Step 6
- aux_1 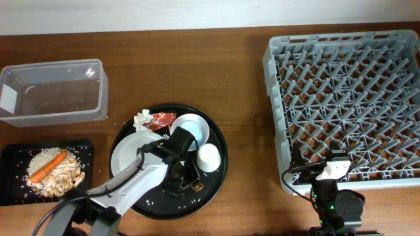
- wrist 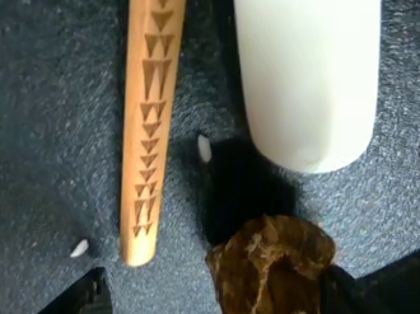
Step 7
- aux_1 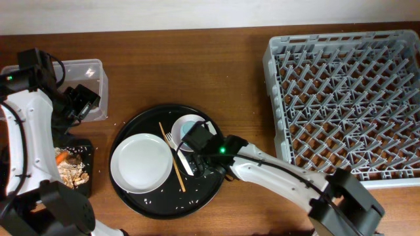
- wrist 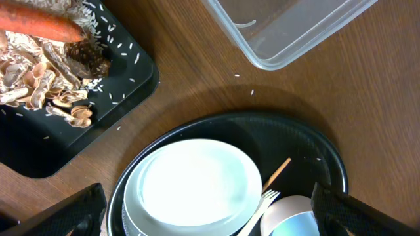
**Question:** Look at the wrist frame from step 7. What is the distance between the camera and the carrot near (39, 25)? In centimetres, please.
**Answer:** Approx. 18.1 centimetres.

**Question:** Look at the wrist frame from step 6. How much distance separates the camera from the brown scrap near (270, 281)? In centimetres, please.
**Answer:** Approx. 9.1 centimetres.

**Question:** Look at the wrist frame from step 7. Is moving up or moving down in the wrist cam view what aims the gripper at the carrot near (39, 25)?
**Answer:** Up.

